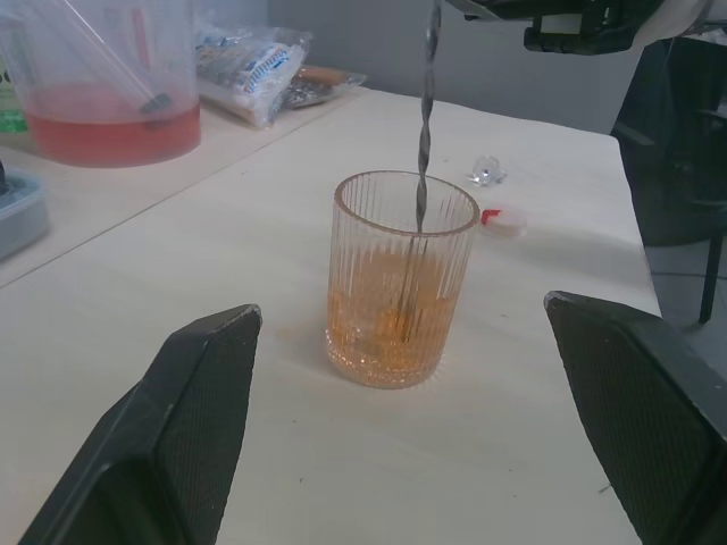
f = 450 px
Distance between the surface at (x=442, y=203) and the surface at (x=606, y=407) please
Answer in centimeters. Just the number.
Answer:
18.0
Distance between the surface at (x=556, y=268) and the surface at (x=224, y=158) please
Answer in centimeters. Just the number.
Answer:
34.7
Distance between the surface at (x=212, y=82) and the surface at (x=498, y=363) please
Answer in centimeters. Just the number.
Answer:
49.7
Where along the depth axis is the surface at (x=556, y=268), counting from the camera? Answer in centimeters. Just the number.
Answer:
35.1
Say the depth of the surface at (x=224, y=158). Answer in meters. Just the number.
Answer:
0.476
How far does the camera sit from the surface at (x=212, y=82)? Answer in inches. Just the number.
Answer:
22.0
